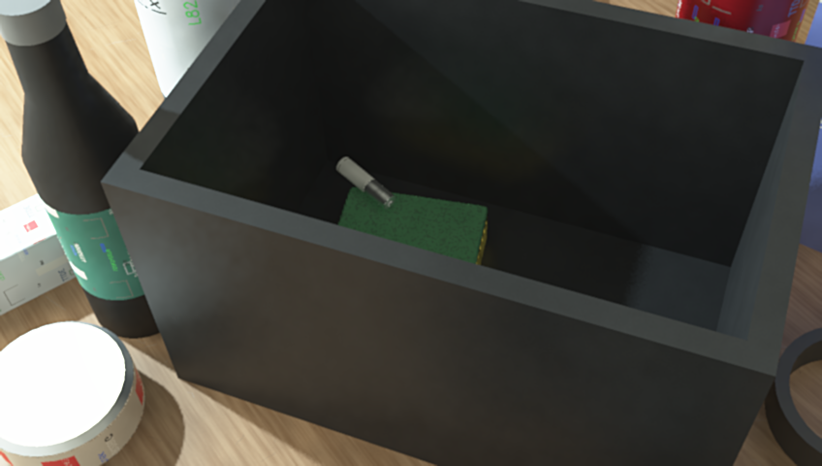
1. Distance from pixel (x=43, y=436) to the can at (x=67, y=396) in cm?
2.5 cm
2. Pixel (x=61, y=411) or the battery at (x=365, y=183), which one's closer?
Pixel (x=61, y=411)
3. What depth does the camera see the bottle at (x=76, y=158) at in cm?
49.4 cm
4. The can at (x=67, y=396) is how far from the camera in cm?
54.2 cm
5. does pixel (x=43, y=436) exceed 30 cm in distance from the camera
Yes
